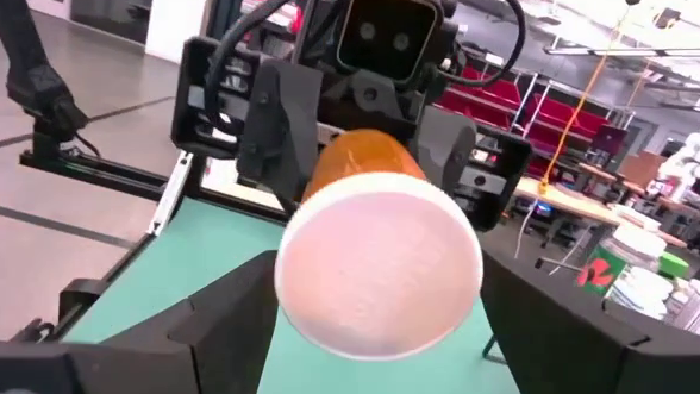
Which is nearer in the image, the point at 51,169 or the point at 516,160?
the point at 516,160

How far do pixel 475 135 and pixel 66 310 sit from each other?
0.466 m

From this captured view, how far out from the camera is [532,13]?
176.99 inches

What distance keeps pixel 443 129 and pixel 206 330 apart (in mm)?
156

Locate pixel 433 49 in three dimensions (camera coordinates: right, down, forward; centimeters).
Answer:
(4.5, -8.0, 20.8)

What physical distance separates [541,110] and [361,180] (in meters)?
4.945

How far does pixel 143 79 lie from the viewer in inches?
175.63

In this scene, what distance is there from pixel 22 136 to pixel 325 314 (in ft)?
10.783

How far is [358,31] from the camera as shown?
0.202m

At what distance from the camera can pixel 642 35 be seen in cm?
439.9

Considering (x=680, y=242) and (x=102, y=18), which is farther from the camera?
(x=102, y=18)

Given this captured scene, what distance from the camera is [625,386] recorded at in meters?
0.058

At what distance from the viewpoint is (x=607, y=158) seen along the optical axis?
4.116m

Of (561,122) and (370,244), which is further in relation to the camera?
(561,122)

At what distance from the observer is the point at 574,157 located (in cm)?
415.9

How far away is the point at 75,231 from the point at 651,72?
5.933m

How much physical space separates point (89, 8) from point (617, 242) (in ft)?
20.683

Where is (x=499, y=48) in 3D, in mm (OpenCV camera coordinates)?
(1821, -1819, 4722)

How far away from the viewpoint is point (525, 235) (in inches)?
163.38

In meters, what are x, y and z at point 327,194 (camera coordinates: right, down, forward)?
(-0.005, 0.000, 0.080)

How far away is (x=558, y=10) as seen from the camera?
4.477m

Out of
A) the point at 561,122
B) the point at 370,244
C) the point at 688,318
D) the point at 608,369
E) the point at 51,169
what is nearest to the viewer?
the point at 608,369

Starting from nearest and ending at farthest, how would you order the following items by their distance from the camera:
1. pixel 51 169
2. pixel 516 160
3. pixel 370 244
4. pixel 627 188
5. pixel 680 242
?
pixel 370 244
pixel 516 160
pixel 51 169
pixel 680 242
pixel 627 188
